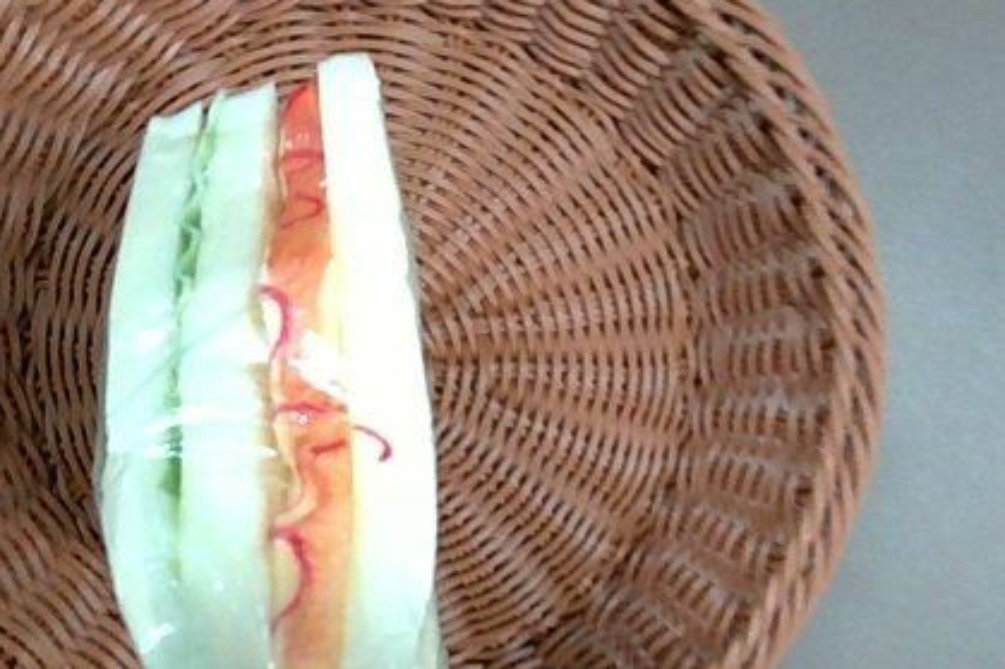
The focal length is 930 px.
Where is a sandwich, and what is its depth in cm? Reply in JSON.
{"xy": [269, 521], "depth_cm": 12.6}
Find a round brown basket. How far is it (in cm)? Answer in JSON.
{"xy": [658, 327], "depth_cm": 29.3}
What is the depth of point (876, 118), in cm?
30.0
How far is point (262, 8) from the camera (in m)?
0.280
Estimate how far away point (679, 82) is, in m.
0.260
